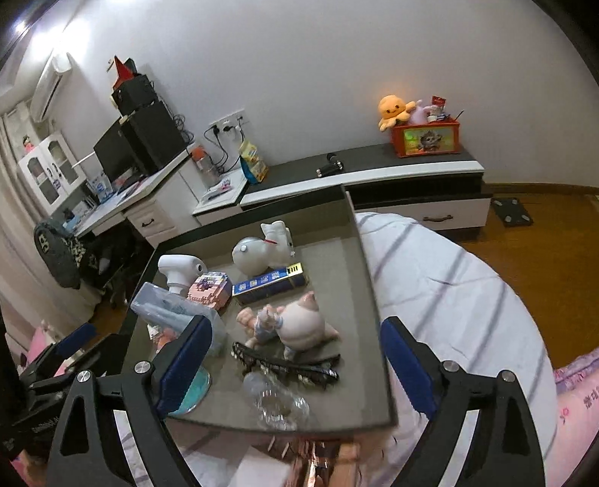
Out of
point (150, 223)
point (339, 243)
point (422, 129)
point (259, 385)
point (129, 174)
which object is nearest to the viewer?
point (259, 385)

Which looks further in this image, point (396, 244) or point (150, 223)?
point (150, 223)

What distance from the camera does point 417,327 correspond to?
168 millimetres

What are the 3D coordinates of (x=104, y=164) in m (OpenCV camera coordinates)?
(-1.469, -0.633, 1.233)

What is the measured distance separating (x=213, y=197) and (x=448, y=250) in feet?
3.967

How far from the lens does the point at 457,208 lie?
0.895m

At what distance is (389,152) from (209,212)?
969 millimetres

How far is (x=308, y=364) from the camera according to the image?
6.50 inches

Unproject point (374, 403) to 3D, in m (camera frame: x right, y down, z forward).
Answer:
(0.056, 0.116, 0.136)

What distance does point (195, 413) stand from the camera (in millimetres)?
163

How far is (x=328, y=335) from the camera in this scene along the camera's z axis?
183 mm

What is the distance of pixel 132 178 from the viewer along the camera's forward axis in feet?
4.283

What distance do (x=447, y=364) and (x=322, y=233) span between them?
0.225 meters

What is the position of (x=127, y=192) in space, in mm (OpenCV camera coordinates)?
(-1055, -335, 1136)

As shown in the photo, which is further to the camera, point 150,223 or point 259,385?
point 150,223

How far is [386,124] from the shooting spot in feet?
2.988

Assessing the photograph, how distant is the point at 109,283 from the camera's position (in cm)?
151.6

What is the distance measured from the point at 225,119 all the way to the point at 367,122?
783 millimetres

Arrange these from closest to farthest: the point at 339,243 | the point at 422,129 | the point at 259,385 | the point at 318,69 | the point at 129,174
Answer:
the point at 259,385 < the point at 339,243 < the point at 422,129 < the point at 318,69 < the point at 129,174

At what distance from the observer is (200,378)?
18.5cm

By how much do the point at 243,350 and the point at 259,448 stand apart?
3.35 inches

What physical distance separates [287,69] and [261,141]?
460 millimetres

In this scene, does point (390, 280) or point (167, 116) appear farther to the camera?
point (167, 116)
